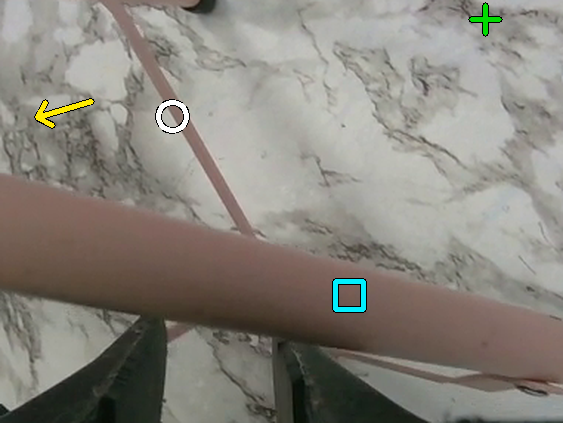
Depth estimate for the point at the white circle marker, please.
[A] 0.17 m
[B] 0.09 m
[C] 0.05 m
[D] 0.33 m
[D] 0.33 m
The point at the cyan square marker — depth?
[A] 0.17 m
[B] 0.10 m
[B] 0.10 m
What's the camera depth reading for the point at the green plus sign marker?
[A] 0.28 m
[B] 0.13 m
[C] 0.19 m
[A] 0.28 m
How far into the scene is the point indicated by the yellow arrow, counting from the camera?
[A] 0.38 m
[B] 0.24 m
[A] 0.38 m
